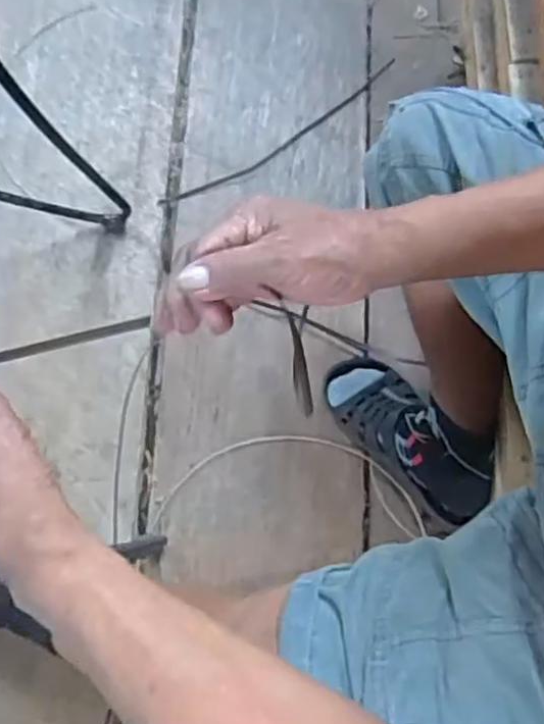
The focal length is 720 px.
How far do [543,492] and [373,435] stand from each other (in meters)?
0.377

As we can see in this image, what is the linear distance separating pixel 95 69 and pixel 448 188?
0.665 metres

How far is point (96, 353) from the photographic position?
954mm

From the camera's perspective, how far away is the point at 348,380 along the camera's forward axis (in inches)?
34.99

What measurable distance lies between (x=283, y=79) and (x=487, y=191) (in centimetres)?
70.4

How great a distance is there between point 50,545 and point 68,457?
1.750ft

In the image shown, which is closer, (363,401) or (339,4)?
(363,401)

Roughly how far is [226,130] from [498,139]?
533mm

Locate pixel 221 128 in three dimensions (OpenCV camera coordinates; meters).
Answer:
(-0.070, -0.327, 0.996)

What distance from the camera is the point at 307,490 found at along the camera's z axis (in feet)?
2.908

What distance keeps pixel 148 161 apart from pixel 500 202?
701 millimetres

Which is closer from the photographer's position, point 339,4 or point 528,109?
point 528,109

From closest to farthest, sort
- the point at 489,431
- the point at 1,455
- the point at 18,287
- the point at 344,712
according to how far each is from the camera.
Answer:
the point at 344,712 < the point at 1,455 < the point at 489,431 < the point at 18,287

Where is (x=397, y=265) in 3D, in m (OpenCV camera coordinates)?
(0.071, -0.054, 0.399)

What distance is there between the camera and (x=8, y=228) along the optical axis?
97.1 cm

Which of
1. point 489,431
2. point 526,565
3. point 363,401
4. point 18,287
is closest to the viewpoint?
point 526,565

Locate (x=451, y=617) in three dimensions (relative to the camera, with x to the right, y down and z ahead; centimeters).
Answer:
(12.2, 17.1, 49.5)

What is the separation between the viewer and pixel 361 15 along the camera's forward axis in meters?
1.048

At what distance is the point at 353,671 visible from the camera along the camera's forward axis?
0.507 meters

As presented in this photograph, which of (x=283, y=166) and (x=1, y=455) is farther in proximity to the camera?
(x=283, y=166)

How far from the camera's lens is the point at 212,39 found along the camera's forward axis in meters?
1.024

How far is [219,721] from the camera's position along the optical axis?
0.336 meters

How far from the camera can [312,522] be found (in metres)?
0.879
